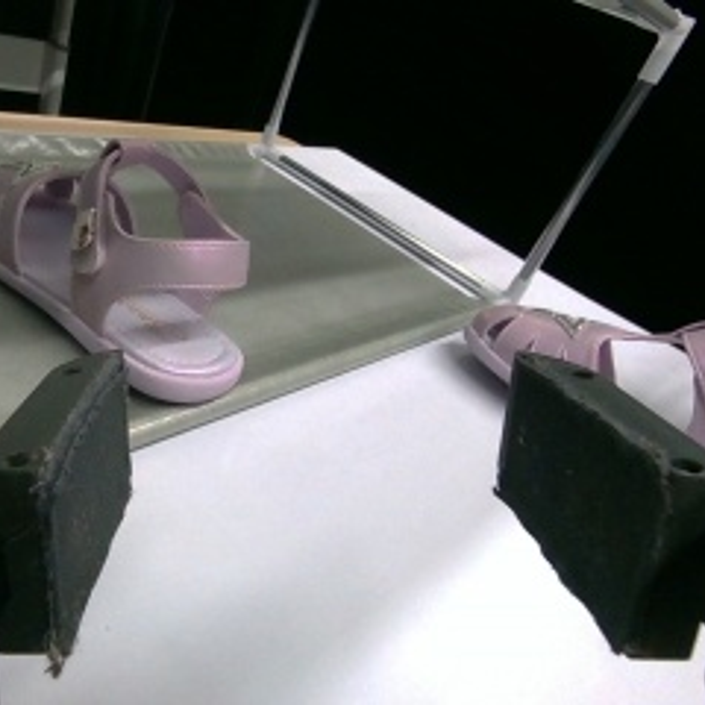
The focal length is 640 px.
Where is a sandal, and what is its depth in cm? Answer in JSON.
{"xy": [124, 286], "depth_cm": 23.0}
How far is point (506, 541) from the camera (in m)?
0.254
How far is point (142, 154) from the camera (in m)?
0.259
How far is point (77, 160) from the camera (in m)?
0.421
